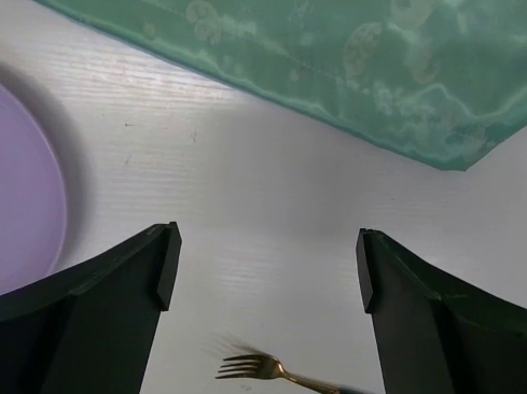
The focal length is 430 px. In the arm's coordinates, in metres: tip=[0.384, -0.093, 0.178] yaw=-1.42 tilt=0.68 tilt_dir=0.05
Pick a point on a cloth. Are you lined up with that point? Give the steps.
Cloth: at (369, 24)
Spot straight below the gripper: (256, 166)
Gap right in the image ≈ 0.077 m
Gap up in the image ≈ 0.099 m
Image right, in the arm's axes = (cos(yaw), sin(yaw)) = (cos(-1.42), sin(-1.42)) = (0.150, -0.989)
Image up, in the arm's axes = (-sin(yaw), cos(yaw)) = (0.989, 0.150)
Move = gap right * image right + gap up * image up = 0.077 * (0.150, -0.989) + 0.099 * (0.989, 0.150) = (0.109, -0.061) m
Goal = tip + move = (0.384, -0.093) + (0.109, -0.061) = (0.493, -0.154) m
Distance to move = sqrt(0.109^2 + (-0.061)^2) = 0.125 m
Lined up (within 0.02 m)? 0.125 >= 0.02, so no
